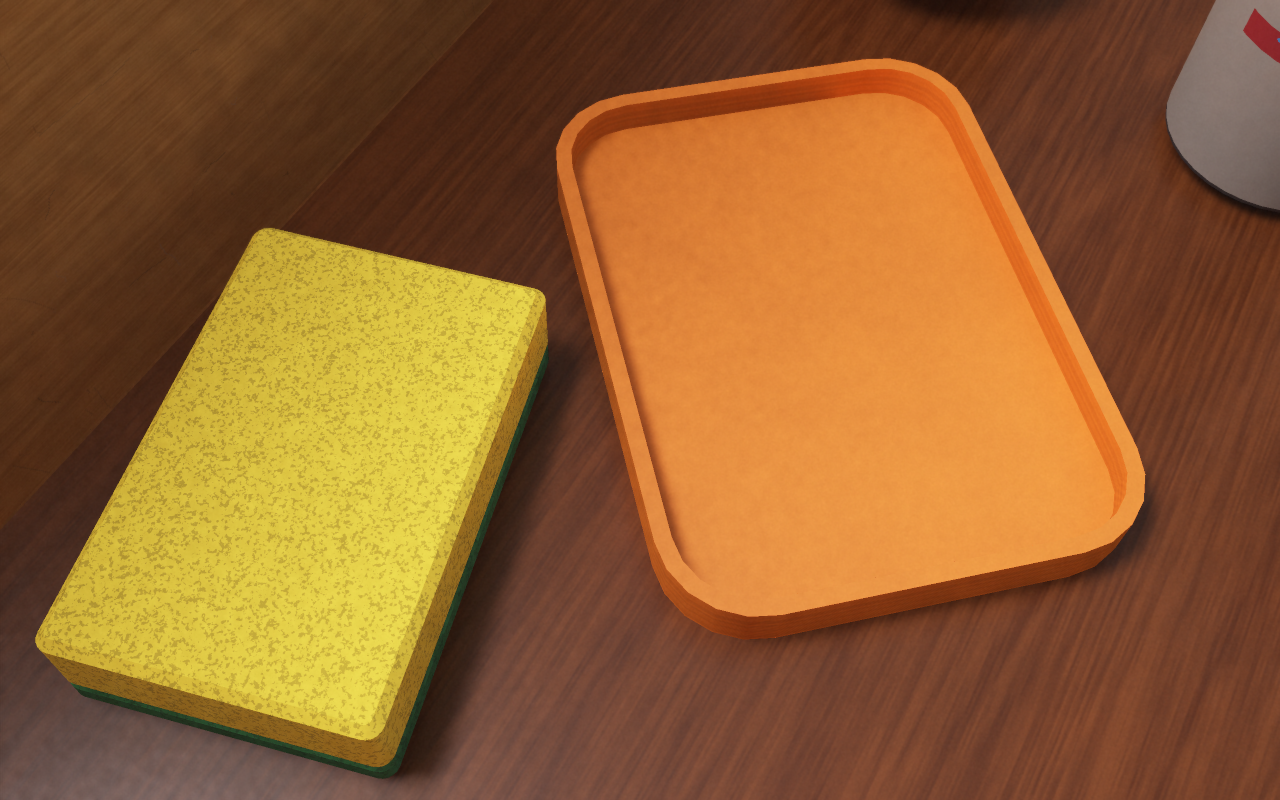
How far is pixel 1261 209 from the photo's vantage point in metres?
0.33

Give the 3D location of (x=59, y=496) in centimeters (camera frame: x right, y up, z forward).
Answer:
(-12.1, -2.0, 28.2)

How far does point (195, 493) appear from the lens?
0.836 feet

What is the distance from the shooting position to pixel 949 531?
0.28 meters

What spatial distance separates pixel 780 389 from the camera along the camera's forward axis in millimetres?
297

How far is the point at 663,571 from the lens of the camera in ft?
0.88

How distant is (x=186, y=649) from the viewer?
0.781 feet

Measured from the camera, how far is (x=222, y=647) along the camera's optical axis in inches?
9.39

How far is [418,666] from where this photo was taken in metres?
0.25

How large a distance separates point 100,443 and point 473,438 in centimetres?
8.7

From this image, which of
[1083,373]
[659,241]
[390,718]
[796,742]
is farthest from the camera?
[659,241]

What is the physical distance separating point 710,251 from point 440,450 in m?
0.09

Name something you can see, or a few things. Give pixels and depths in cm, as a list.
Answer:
- tray (835, 350): 30.3 cm

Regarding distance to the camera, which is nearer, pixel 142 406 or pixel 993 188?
pixel 142 406

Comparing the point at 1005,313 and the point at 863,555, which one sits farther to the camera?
the point at 1005,313

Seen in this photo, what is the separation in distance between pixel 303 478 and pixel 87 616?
0.04 meters

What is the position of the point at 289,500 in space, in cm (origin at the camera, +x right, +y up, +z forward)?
(-6.6, -1.9, 25.4)

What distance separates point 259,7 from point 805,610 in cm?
25.1
